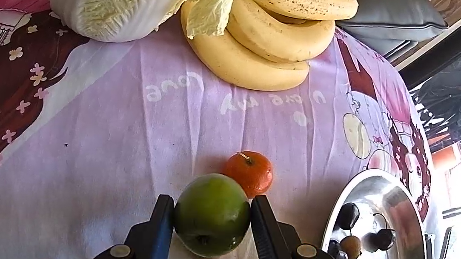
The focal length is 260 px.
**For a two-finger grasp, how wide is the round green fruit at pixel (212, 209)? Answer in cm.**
3.7

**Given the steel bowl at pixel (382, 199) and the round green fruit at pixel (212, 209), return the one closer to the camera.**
round green fruit

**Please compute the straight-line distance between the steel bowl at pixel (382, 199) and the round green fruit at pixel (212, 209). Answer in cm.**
26.6

